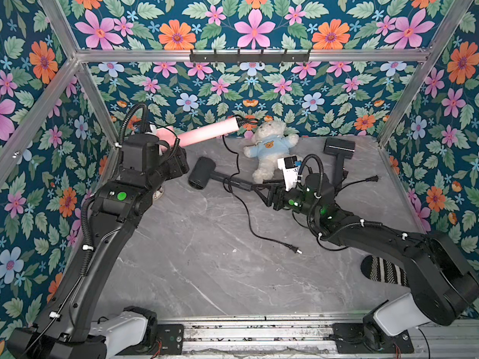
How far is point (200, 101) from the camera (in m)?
1.121
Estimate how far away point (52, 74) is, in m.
0.868
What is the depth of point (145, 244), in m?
0.930
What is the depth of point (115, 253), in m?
0.459
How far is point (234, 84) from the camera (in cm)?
106.2
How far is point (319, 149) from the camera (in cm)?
120.1
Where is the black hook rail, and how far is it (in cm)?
(238, 57), 94.2 cm
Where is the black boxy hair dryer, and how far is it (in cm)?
(343, 148), 112.2 cm
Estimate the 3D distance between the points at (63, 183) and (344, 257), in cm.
95.0
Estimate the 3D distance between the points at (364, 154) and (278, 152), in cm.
40.3
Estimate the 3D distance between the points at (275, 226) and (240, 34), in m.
0.653
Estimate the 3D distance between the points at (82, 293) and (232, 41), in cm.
81.6
